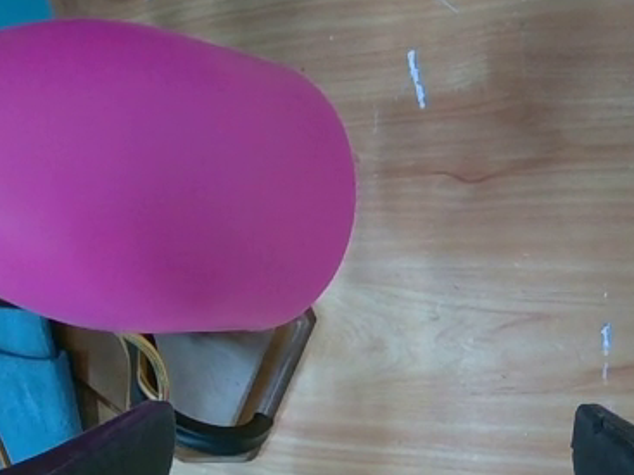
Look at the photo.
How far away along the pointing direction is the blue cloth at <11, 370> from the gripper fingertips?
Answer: Approximately 6.0 inches.
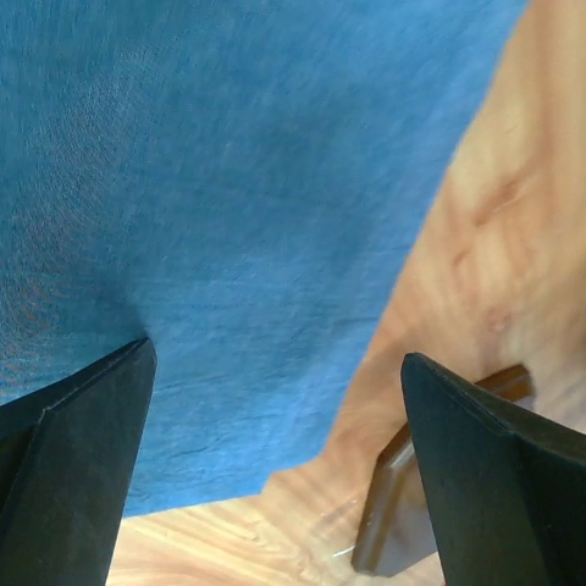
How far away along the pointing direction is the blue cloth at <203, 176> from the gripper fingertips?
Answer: Approximately 1.3 inches.
